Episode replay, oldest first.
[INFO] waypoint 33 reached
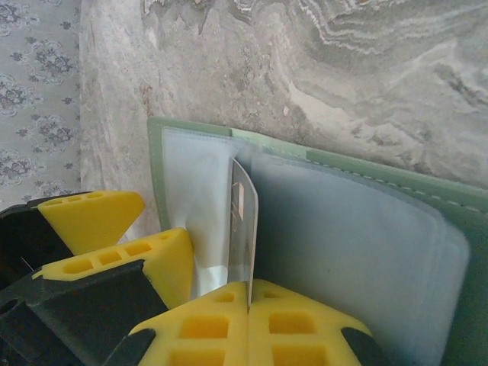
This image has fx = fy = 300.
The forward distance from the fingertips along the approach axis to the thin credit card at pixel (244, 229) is 2.2 centimetres.
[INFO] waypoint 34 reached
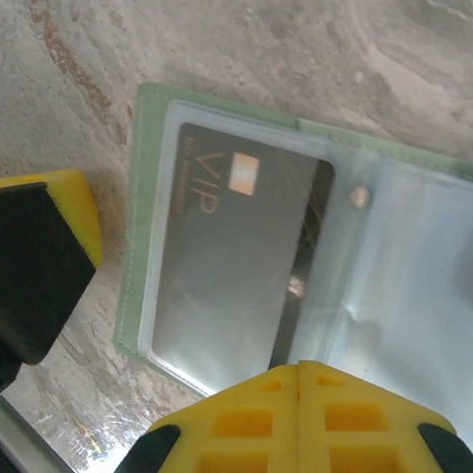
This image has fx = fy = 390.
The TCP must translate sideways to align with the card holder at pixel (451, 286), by 3.9 centimetres to the right.
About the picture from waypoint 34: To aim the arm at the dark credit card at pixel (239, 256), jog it 1.9 centimetres to the left and 1.2 centimetres up.
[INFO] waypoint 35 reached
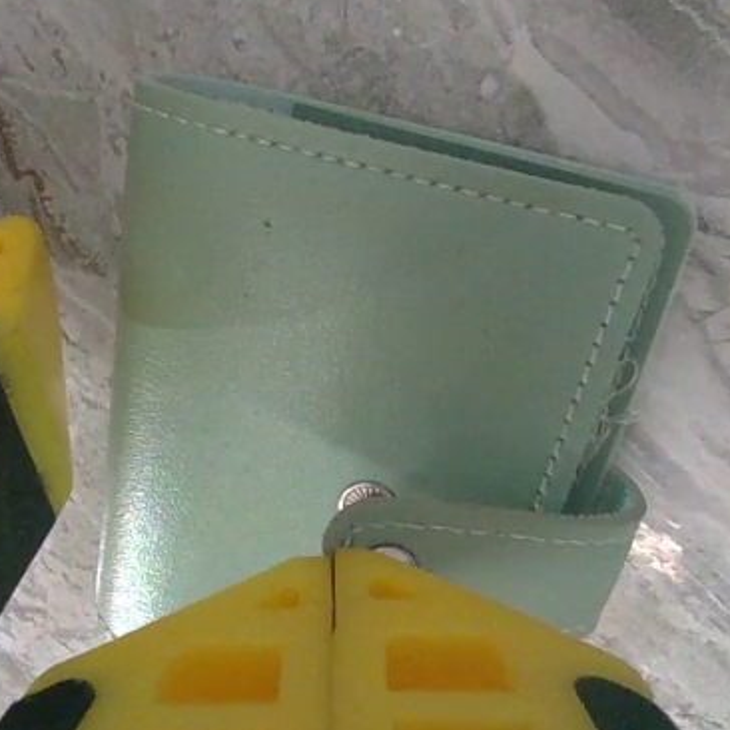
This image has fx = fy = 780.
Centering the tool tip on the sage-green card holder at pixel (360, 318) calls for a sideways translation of 0.4 centimetres to the right.
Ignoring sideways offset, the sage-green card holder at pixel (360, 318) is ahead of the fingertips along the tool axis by 2.7 centimetres.
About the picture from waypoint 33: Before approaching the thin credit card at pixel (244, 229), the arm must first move 0.1 centimetres to the left and 1.0 centimetres up.
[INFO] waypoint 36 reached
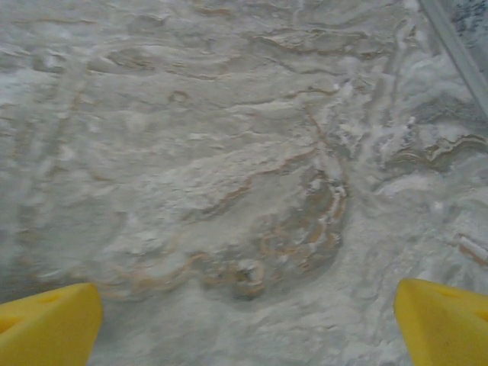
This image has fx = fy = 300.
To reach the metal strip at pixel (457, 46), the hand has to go right.
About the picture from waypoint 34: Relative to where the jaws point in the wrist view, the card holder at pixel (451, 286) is 1.9 centimetres up.
